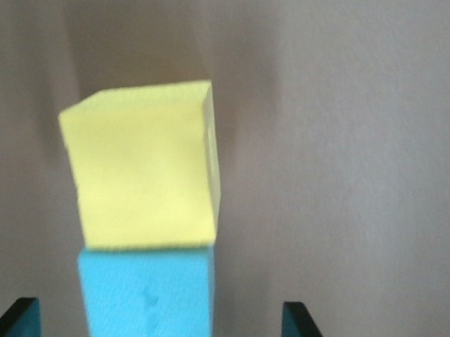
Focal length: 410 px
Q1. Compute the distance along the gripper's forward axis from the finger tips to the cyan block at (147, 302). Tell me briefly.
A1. Looks like 0.8 inches.

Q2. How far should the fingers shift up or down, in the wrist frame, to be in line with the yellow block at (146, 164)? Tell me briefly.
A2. Move 2.5 inches up.

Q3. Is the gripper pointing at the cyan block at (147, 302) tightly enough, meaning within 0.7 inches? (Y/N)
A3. Y.

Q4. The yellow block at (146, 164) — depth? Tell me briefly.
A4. 6.4 inches or so.

